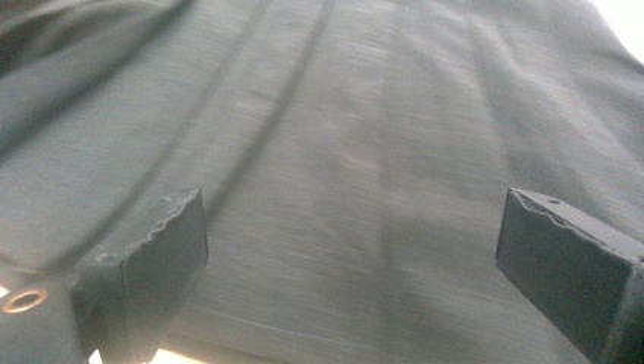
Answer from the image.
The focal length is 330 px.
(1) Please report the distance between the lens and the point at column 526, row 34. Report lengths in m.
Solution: I'd estimate 0.244 m.
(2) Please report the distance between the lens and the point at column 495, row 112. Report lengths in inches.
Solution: 8.2 in or so.
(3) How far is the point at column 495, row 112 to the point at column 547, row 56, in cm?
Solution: My estimate is 7.0 cm.
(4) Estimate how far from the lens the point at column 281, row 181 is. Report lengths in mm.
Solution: The point at column 281, row 181 sits about 190 mm away.
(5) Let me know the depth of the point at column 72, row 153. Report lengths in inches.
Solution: Maybe 7.9 in.
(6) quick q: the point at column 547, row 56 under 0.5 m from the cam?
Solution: Yes
